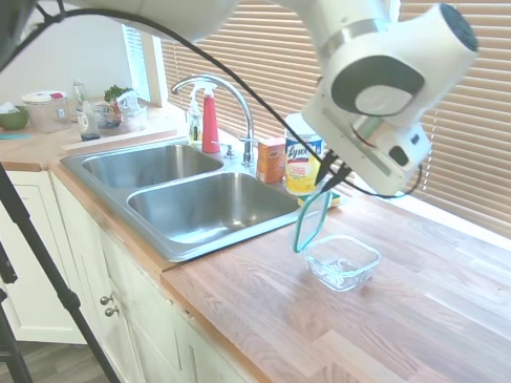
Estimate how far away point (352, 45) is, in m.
0.44
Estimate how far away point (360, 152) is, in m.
0.62
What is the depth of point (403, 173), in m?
0.59
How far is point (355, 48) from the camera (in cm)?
43.4
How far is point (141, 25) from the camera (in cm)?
32.2
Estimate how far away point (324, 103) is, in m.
0.61
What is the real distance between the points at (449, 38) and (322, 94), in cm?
20.8
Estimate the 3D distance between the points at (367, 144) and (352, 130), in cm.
3.7
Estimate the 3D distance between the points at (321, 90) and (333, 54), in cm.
15.6
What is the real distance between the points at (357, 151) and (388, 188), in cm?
7.3
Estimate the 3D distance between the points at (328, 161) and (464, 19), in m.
0.28
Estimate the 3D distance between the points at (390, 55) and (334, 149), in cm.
23.7
